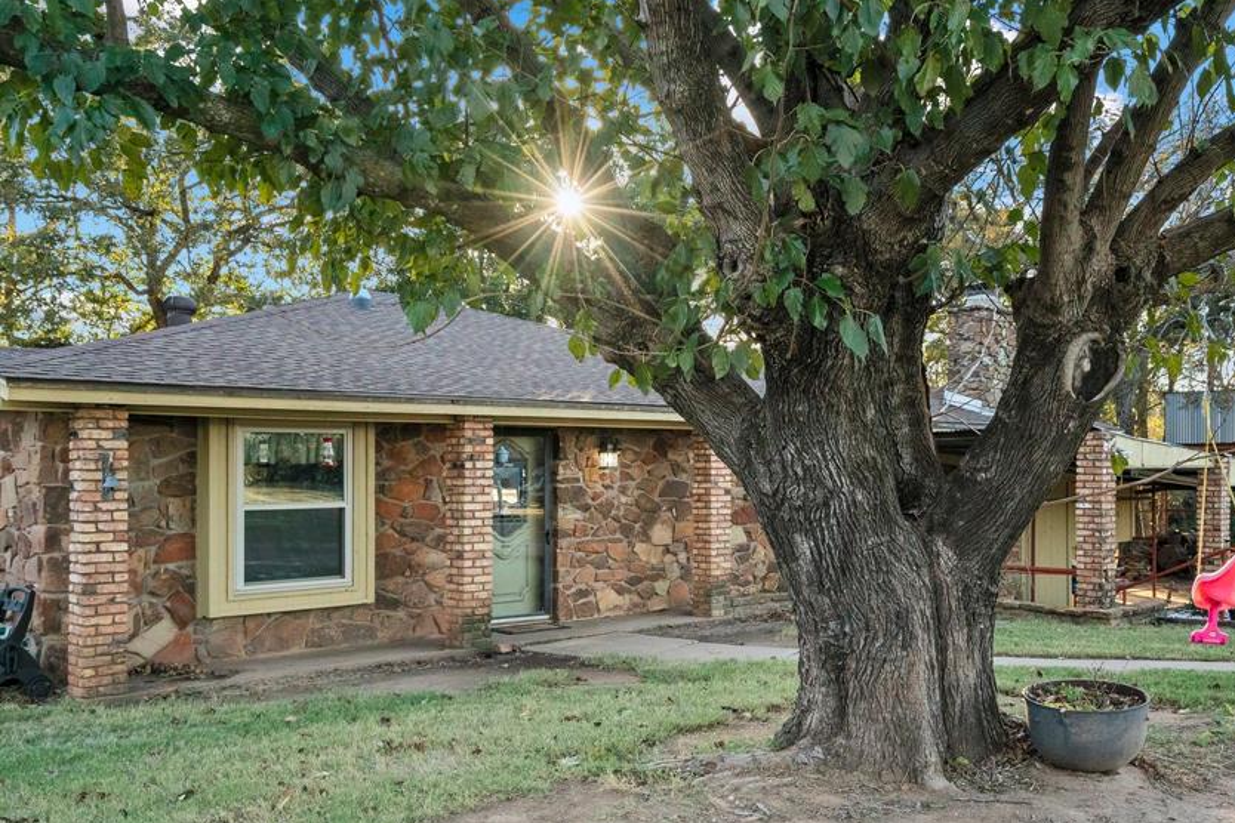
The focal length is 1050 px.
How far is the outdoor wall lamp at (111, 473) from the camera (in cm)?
765.6
